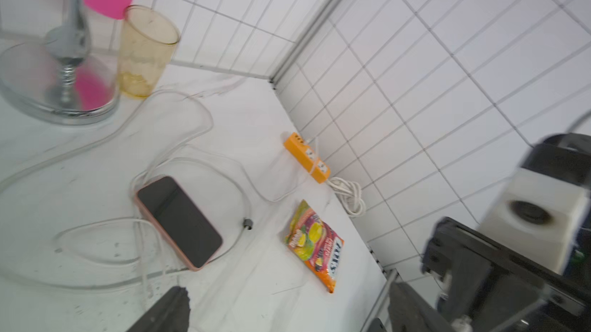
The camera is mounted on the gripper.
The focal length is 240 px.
> Robot, how far forward along the gripper's pointing direction is the phone at pixel [166, 206] from your fingertips? Tell me briefly.
Roughly 24.3 centimetres ahead of the tips.
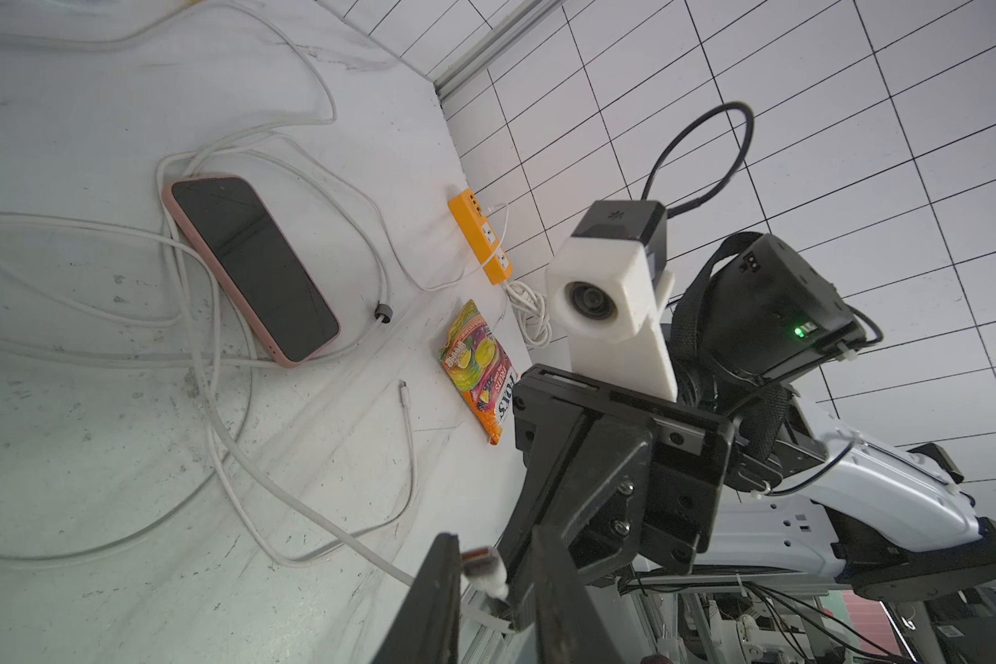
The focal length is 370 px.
> Robot, how far forward along the gripper's pointing direction is the phone at pixel [223, 217] from your fingertips? Tell me briefly.
Roughly 22.9 centimetres ahead of the tips.
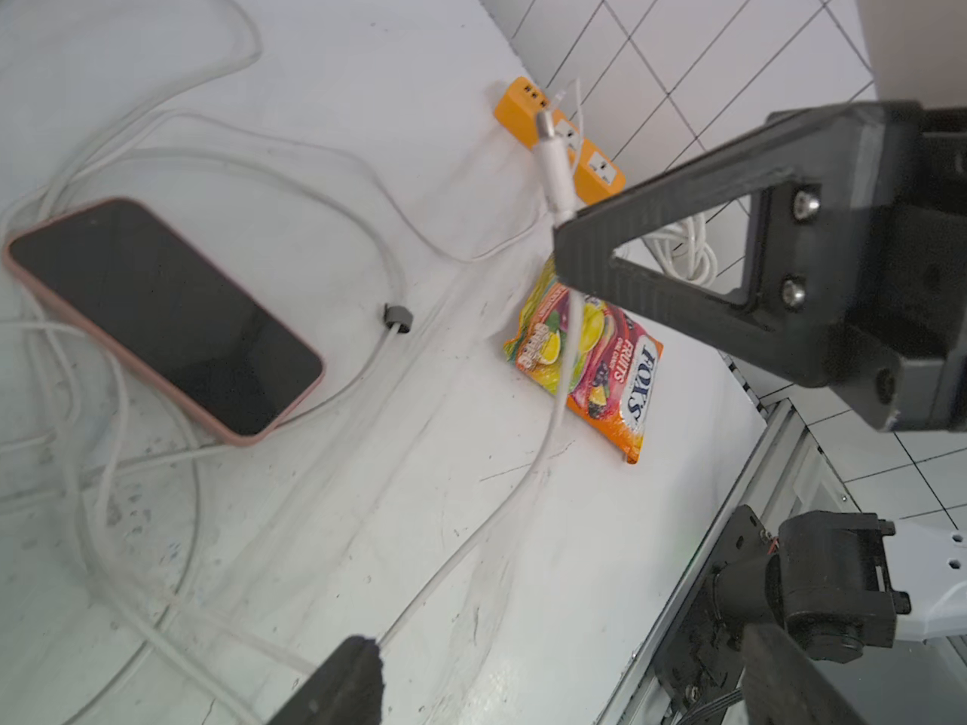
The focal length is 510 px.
> Robot, how far forward along the gripper's pointing direction is the snack packet at pixel [612, 378] from your fingertips? Tell me briefly.
Roughly 31.9 centimetres ahead of the tips.
